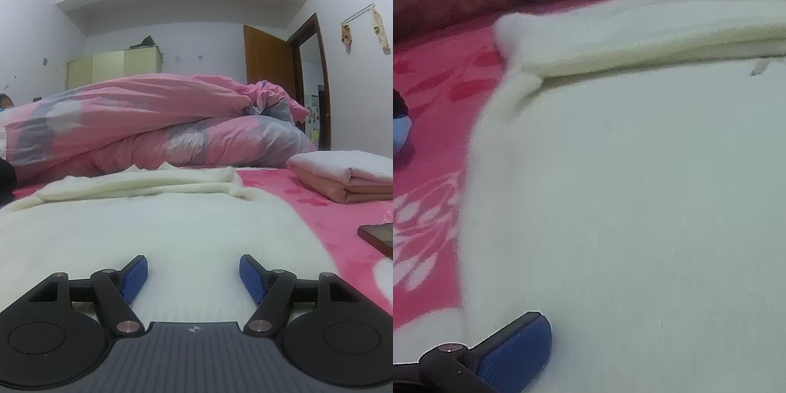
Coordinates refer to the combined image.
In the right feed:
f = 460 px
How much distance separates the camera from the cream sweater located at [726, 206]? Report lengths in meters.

0.187

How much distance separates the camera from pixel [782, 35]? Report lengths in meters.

0.355

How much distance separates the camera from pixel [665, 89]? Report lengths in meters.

0.307

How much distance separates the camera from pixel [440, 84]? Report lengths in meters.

0.417

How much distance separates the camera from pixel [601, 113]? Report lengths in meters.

0.284

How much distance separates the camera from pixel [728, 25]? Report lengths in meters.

0.349

